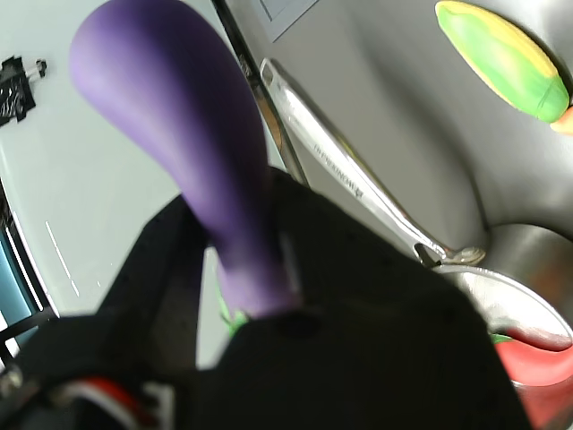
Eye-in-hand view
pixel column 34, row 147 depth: 365 millimetres.
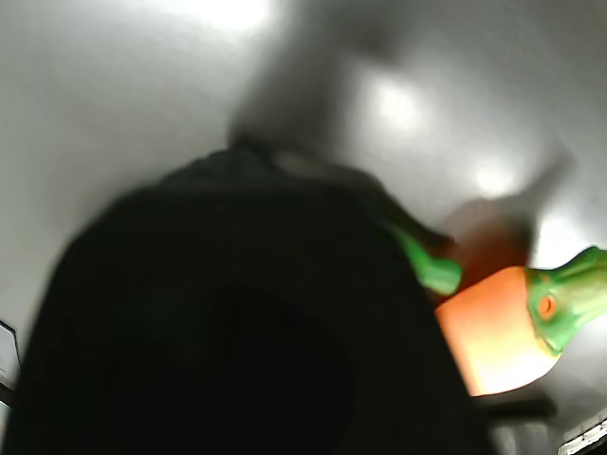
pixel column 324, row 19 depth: 91 millimetres.
